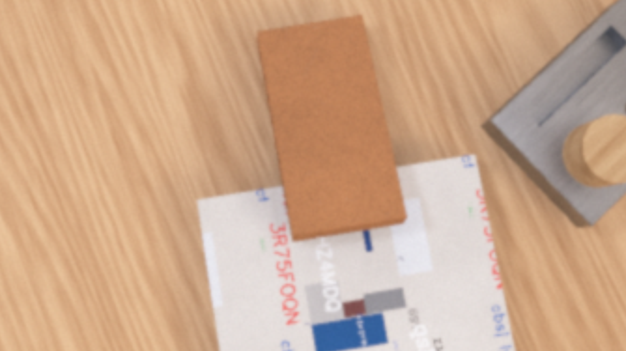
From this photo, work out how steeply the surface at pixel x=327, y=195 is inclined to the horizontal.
11 degrees
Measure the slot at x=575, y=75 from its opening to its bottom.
0.010 meters
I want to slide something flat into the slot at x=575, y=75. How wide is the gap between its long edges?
0.011 meters
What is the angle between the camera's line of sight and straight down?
6 degrees
